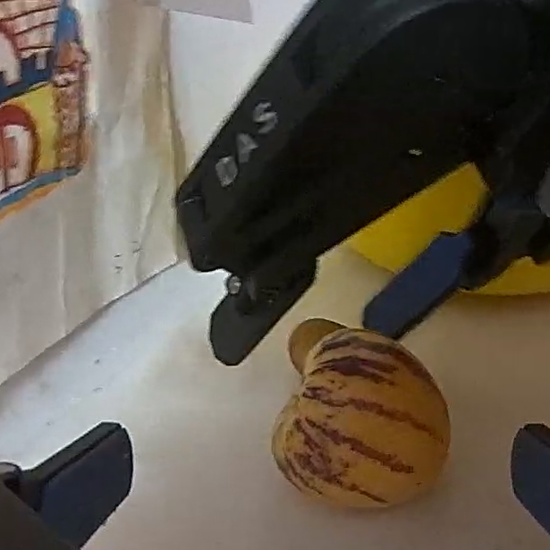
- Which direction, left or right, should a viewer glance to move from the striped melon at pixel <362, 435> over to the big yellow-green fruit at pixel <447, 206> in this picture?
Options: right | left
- right
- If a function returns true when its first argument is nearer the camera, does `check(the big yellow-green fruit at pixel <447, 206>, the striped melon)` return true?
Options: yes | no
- no
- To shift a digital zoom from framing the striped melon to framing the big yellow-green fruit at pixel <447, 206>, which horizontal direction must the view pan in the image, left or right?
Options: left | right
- right
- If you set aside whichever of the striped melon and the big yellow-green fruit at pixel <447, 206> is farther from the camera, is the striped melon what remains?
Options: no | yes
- yes
